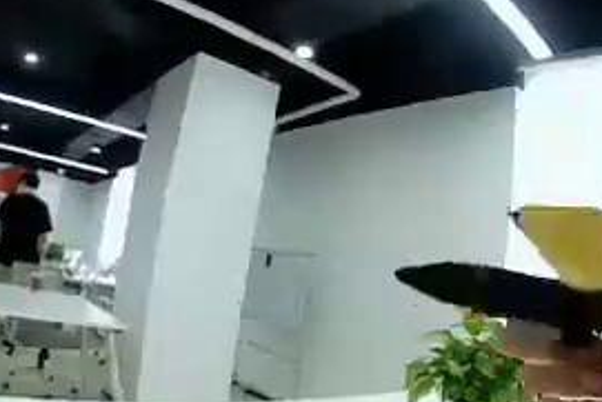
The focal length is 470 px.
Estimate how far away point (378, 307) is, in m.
3.13
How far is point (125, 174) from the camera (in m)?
5.71
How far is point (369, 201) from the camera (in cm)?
340.8
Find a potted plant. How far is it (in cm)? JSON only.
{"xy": [476, 376], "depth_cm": 106.1}
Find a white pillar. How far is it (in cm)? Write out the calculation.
Location: (214, 109)
Endpoints: (130, 221), (252, 241)
Size in pixels = √((252 - 130)² + (241 - 221)²) = 124 px
True size ≈ 85.7 cm
Distance = focal length × true size / size in pixels = 470 × 85.7 / 124 = 324.8 cm
